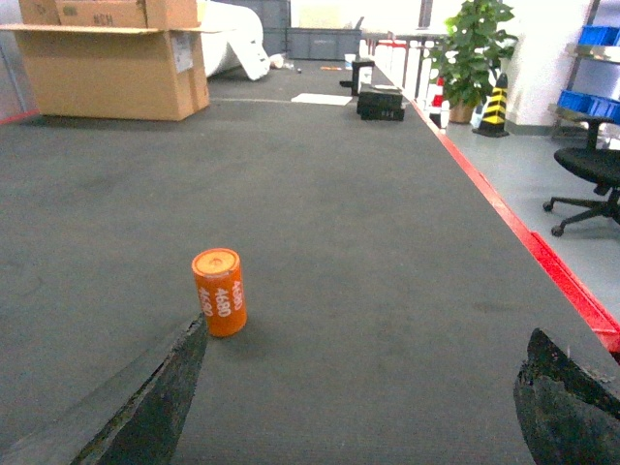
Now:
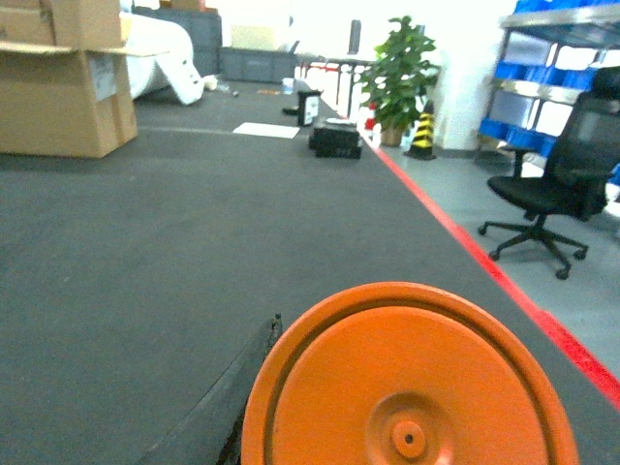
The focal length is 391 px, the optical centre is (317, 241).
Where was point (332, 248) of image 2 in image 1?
[356, 183]
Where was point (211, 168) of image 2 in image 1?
[267, 127]
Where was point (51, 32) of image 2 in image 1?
[144, 17]
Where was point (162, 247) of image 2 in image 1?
[220, 179]
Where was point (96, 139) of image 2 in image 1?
[176, 104]
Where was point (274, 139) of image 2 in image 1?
[327, 106]
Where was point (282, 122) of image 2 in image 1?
[337, 93]
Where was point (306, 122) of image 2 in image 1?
[359, 91]
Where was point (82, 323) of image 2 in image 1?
[161, 219]
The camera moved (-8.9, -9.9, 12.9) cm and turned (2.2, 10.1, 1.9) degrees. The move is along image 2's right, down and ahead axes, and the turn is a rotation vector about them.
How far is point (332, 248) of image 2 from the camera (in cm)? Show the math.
Same point in image 1: (356, 183)
Lens distortion: small
With the camera's turn undone = (356, 183) rotated by (-2.2, -10.1, -1.9) degrees = (285, 198)
Disparity in y = 198 - 248 = -50 px
Pixels from centre = 198 - 241 = -43 px
Depth = (focal length · move down - pixels from centre · move ahead) / disparity = (391 · (-9.9) - (-43) · 12.9) / (-50) = (-3870.9 - (-554.7)) / (-50) = -3316.2 / (-50) = 66.3 cm
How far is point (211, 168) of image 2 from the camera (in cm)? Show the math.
Same point in image 1: (267, 127)
Lens distortion: small
With the camera's turn undone = (267, 127) rotated by (-2.2, -10.1, -1.9) degrees = (192, 142)
Disparity in y = 142 - 168 = -26 px
Pixels from centre = 142 - 241 = -99 px
Depth = (focal length · move down - pixels from centre · move ahead) / disparity = (391 · (-9.9) - (-99) · 12.9) / (-26) = (-3870.9 - (-1277.1)) / (-26) = -2593.8 / (-26) = 99.8 cm
